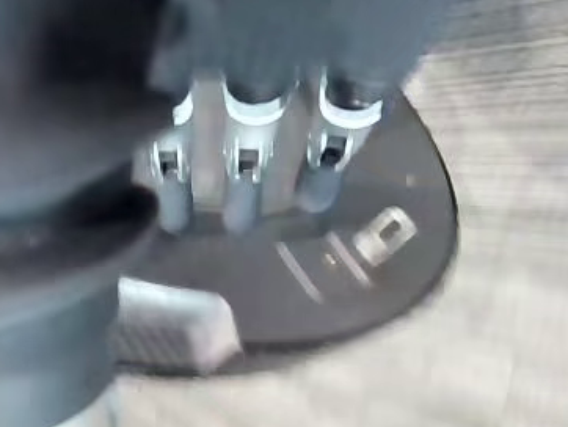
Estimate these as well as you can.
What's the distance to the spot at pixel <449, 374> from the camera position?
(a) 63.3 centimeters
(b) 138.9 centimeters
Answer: a
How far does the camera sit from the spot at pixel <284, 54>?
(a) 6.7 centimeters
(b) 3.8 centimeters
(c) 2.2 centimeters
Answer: a
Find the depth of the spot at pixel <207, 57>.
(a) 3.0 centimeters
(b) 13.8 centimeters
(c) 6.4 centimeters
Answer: c
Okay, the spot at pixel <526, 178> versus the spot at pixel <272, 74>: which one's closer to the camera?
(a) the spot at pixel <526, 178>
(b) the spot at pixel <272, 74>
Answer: b
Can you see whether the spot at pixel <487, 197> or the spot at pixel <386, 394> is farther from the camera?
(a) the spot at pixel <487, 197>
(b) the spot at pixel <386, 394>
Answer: b
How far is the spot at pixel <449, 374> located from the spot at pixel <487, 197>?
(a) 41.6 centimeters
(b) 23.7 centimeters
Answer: b
